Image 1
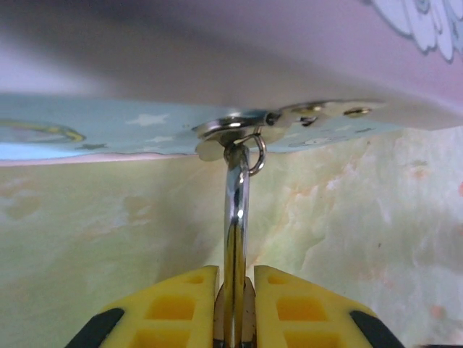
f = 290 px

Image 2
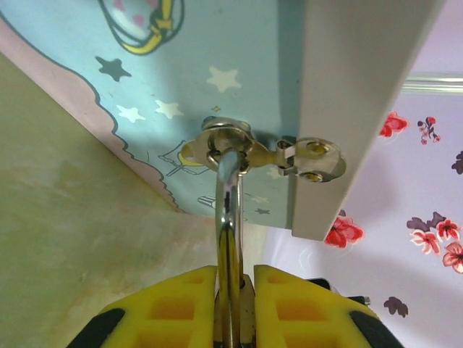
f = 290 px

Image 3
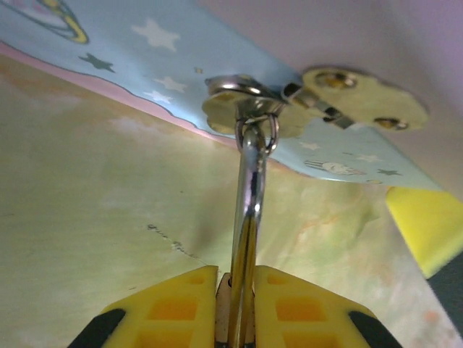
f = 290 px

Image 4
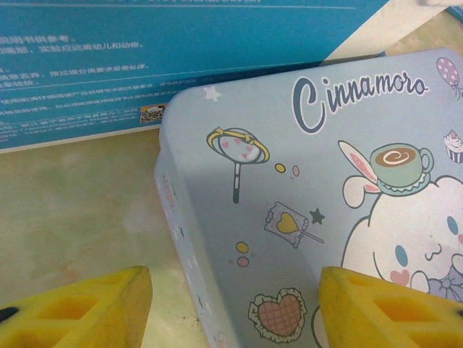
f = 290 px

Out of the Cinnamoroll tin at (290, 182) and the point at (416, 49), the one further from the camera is the point at (416, 49).
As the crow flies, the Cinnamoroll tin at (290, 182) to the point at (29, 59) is 8.5 centimetres.
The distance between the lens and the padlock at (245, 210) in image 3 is 7.1 centimetres.
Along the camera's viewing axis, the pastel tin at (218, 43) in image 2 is 4.9 centimetres out.
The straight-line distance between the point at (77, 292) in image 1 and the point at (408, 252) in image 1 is 24.4 centimetres.
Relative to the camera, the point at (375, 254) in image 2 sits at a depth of 58.4 centimetres.
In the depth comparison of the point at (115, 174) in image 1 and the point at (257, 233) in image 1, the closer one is the point at (115, 174) in image 1.
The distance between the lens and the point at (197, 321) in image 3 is 6.1 centimetres.
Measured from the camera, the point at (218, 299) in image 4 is 8.6 centimetres away.
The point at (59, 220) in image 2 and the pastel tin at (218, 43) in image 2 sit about 6.3 centimetres from each other.
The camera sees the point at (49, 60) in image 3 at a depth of 6.6 centimetres.
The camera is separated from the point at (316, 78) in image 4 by 11.5 centimetres.
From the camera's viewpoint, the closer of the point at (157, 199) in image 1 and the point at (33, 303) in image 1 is the point at (33, 303) in image 1.
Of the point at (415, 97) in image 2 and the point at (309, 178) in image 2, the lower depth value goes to the point at (309, 178) in image 2.
